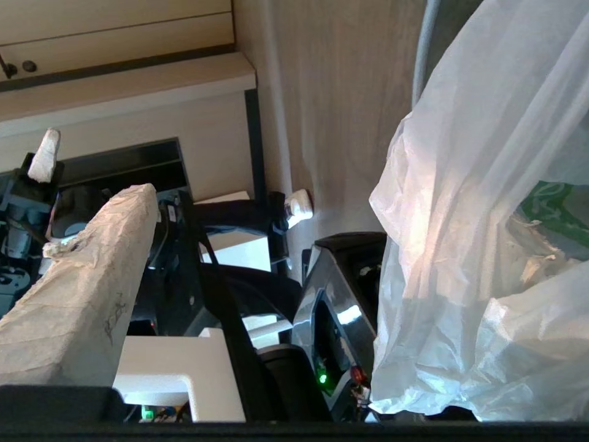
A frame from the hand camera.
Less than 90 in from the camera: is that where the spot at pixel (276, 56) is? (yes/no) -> Yes.
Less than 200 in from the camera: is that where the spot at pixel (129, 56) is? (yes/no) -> Yes.
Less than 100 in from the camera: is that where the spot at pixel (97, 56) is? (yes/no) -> Yes.
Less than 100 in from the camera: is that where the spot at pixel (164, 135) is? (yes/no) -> Yes.
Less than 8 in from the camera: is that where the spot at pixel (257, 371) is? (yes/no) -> No.
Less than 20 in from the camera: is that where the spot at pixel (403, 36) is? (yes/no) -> No.
